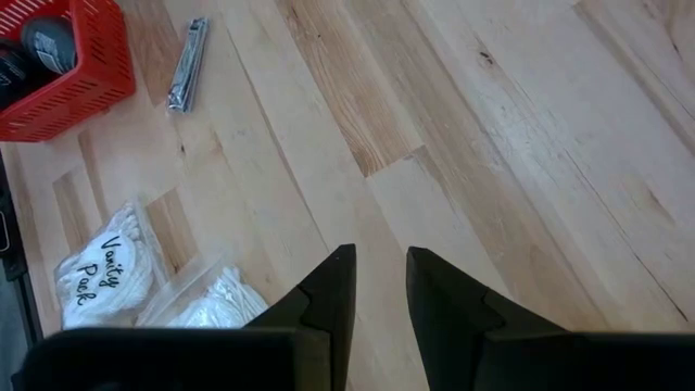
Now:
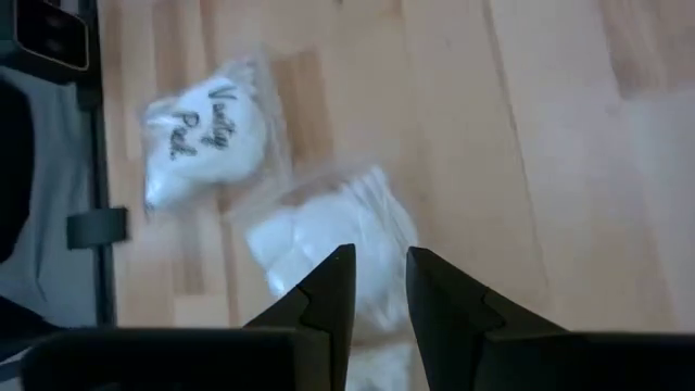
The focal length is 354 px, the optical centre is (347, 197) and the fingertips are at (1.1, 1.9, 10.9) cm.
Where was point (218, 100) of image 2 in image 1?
[108, 249]
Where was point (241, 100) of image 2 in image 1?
[125, 244]
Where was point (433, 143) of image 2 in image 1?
[265, 237]
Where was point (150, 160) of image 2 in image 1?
[65, 308]
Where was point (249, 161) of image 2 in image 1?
[139, 288]
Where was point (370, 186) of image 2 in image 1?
[228, 282]
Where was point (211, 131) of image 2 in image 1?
[105, 275]
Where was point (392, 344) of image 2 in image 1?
out of view
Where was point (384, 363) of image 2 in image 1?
out of view
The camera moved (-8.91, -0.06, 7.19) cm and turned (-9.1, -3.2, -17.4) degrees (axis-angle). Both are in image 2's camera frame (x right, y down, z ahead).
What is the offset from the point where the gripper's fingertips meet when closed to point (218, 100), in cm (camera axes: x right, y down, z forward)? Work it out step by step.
Match in image 1: (108, 249)
Lens distortion: small
With the camera's turn undone = (108, 249) rotated by (9.1, 3.2, 17.4) degrees = (138, 124)
Parallax in x = 138 − 218 = -80 px
Pixels from centre = 138 − 347 = -209 px
Depth = (focal length × move right − pixels from centre × move ahead) / parallax = (354 × (-8.91) − (-209) × 7.19) / (-80) = (-3154.14 − (-1502.71)) / (-80) = -1651.43 / (-80) = 20.6 cm
Right of the camera = (x − centre x) × depth / focal length = (218 − 347) × 20.6 / 354 = -7.5 cm
Down from the camera = (y − centre y) × depth / focal length = (100 − 197) × 20.6 / 354 = -5.6 cm
From the fingertips = (right, down, depth) − fingertips = (-7.5, -5.6, 20.6) − (1.1, 1.9, 10.9) = (-8.6, -7.5, 9.7) cm
Would the fingertips close on that exact spot? no
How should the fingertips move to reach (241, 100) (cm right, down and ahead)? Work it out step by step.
Match in image 1: (125, 244)
Lens distortion: small
With the camera's turn undone = (125, 244) rotated by (9.1, 3.2, 17.4) degrees = (155, 124)
Parallax in x = 155 − 241 = -86 px
Pixels from centre = 155 − 347 = -192 px
Depth = (focal length × move right − pixels from centre × move ahead) / parallax = (354 × (-8.91) − (-192) × 7.19) / (-86) = (-3154.14 − (-1380.48)) / (-86) = -1773.66 / (-86) = 20.6 cm
Right of the camera = (x − centre x) × depth / focal length = (241 − 347) × 20.6 / 354 = -6.2 cm
Down from the camera = (y − centre y) × depth / focal length = (100 − 197) × 20.6 / 354 = -5.6 cm
From the fingertips = (right, down, depth) − fingertips = (-6.2, -5.6, 20.6) − (1.1, 1.9, 10.9) = (-7.3, -7.5, 9.7) cm
Would the fingertips close on that exact spot? no
